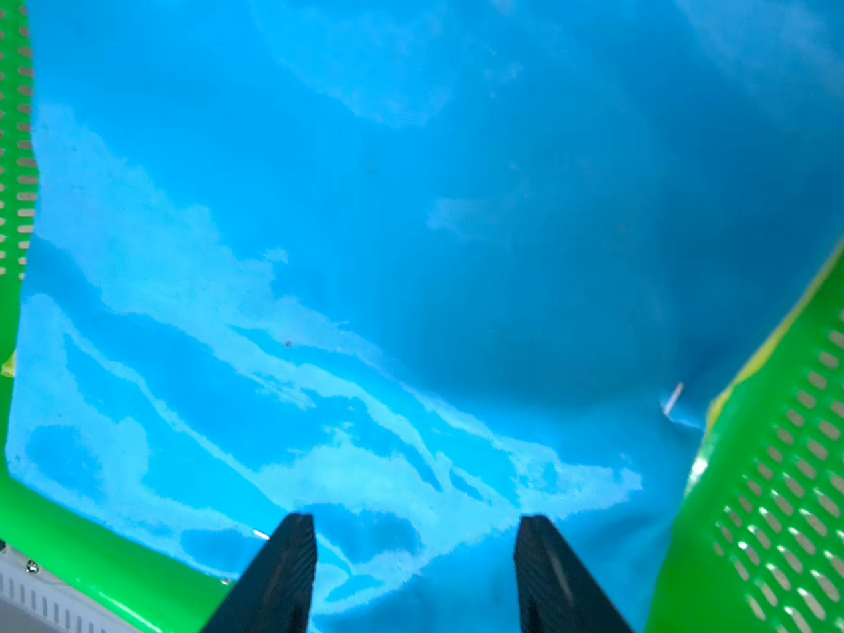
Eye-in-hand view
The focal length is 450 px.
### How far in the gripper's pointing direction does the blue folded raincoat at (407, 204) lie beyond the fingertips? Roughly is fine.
Close to 6 cm.

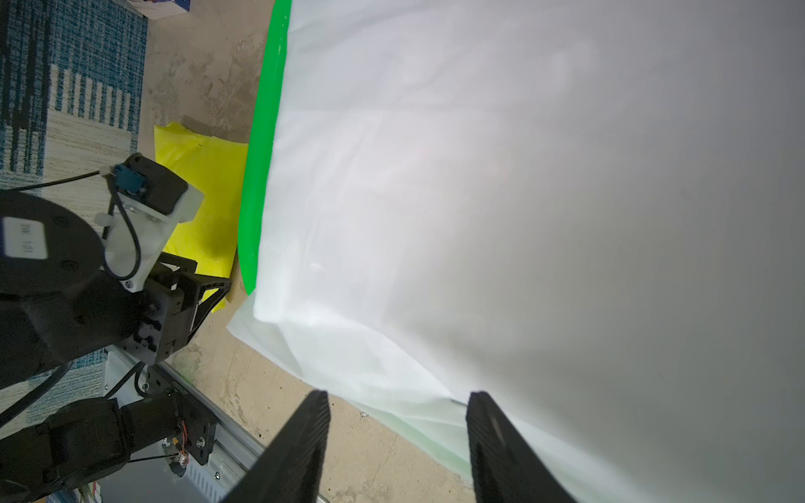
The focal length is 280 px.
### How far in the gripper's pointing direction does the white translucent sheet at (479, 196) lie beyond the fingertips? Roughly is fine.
Close to 4 cm.

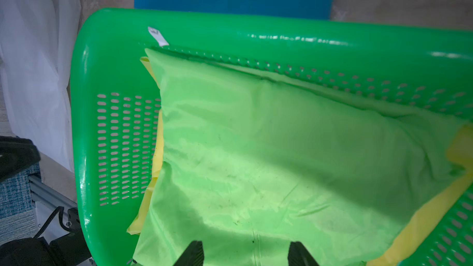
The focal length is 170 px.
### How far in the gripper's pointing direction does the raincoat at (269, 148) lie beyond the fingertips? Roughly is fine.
Close to 6 cm.

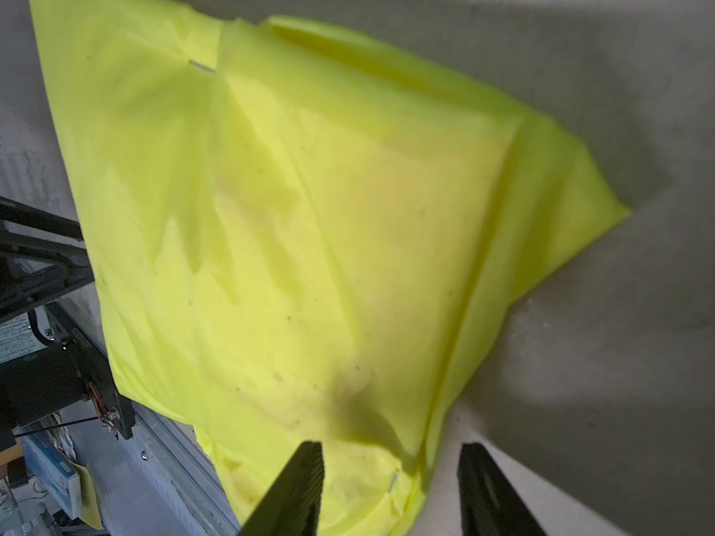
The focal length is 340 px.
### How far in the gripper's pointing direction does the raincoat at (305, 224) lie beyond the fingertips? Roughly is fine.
Close to 2 cm.

